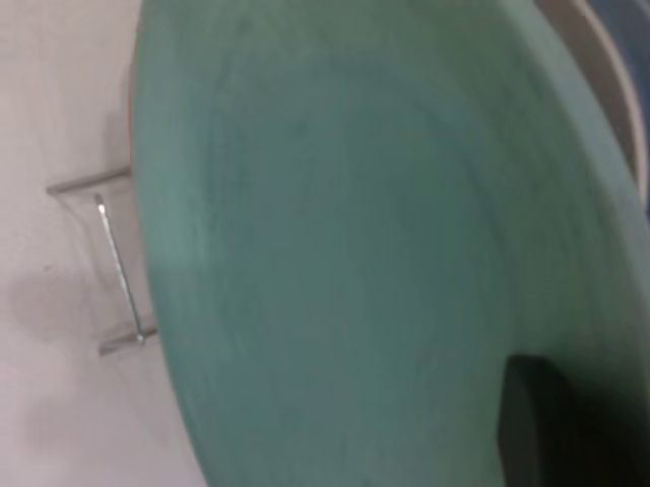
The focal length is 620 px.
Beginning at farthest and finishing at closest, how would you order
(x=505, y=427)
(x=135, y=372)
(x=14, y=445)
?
(x=135, y=372) > (x=14, y=445) > (x=505, y=427)

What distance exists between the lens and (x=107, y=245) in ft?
1.099

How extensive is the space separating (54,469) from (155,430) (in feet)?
0.173

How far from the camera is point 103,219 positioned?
1.097 feet

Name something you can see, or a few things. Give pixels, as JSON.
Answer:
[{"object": "green plate", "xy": [345, 244]}]

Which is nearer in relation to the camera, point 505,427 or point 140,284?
point 505,427

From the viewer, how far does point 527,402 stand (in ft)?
0.347

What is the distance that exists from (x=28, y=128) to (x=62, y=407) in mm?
145

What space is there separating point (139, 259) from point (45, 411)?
3.57 inches

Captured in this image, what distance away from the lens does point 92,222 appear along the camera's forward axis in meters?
0.332

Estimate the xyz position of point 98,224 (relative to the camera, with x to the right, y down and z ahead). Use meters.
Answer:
(-0.119, -0.013, 0.333)

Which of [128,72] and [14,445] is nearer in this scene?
[14,445]

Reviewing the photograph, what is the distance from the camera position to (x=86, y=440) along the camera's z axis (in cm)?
32.5

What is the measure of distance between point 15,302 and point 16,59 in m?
0.124

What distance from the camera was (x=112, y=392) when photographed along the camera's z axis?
33.2 cm

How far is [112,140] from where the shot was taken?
1.111ft

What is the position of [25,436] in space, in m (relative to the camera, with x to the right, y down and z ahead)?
(-0.147, 0.094, 0.312)

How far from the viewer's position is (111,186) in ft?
1.106
